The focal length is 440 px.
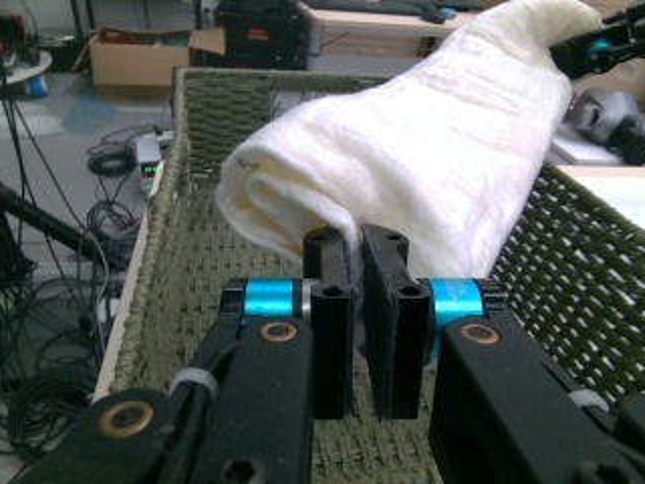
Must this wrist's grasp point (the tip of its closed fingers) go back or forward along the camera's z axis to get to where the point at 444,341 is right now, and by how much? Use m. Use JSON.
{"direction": "back", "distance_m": 0.043}

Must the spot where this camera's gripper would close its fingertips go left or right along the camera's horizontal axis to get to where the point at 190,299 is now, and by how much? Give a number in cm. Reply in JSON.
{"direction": "left", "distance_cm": 10.4}

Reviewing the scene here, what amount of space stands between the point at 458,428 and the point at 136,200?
5.551 ft

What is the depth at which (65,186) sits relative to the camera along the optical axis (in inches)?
64.93

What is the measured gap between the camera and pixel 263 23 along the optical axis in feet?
8.350

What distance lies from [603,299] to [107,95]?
267.1cm

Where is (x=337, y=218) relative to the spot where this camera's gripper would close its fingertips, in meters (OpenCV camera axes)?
(-0.002, -0.014, 0.013)

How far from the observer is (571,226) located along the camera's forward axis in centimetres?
28.0

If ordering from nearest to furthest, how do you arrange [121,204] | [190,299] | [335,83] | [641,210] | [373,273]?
[373,273] → [190,299] → [335,83] → [641,210] → [121,204]

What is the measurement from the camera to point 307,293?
8.6 centimetres

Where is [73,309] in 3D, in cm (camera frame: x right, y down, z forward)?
(-66.4, 18.0, 114.0)

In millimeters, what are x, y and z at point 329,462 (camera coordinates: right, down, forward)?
(4, 119, 235)

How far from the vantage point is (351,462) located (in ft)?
0.776

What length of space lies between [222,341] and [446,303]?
41mm

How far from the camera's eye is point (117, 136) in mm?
2029

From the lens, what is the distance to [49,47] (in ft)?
8.127

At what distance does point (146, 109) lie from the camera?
2.297 metres

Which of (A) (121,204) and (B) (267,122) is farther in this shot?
(A) (121,204)

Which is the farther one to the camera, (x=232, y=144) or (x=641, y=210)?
(x=641, y=210)

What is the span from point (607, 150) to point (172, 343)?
8.722ft

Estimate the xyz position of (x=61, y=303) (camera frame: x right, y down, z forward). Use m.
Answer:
(-0.705, 0.166, 1.151)

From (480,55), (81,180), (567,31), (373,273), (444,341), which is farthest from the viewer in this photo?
(81,180)

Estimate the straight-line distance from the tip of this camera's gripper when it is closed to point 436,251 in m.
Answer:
0.047

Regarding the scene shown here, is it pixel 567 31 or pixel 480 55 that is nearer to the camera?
pixel 480 55

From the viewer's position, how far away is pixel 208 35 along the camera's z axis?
2520 millimetres

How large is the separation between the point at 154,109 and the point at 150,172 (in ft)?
3.070

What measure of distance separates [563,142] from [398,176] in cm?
259.1
